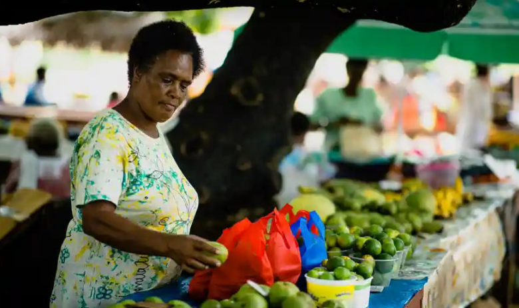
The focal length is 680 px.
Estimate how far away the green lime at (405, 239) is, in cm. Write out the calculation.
Edge pixels: (399, 233), (411, 243)
Physical size ≈ 8.3 cm
Size in pixels = √((411 − 399)² + (243 − 233)²) = 16 px
Depth = focal length × physical size / size in pixels = 680 × 8.3 / 16 = 352.8 cm
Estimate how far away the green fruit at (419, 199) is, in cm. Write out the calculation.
Edge pixels: (405, 200), (436, 200)
Physical size ≈ 23.9 cm
Size in pixels = 436 − 405 = 31 px
Depth = focal length × physical size / size in pixels = 680 × 23.9 / 31 = 524.3 cm
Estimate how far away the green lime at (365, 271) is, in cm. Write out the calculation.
Edge pixels: (354, 270), (373, 270)
Physical size ≈ 7.8 cm
Size in pixels = 373 − 354 = 19 px
Depth = focal length × physical size / size in pixels = 680 × 7.8 / 19 = 279.2 cm
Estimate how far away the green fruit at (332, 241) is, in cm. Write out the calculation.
Edge pixels: (329, 234), (329, 249)
Physical size ≈ 7.2 cm
Size in pixels = 249 − 234 = 15 px
Depth = focal length × physical size / size in pixels = 680 × 7.2 / 15 = 326.4 cm
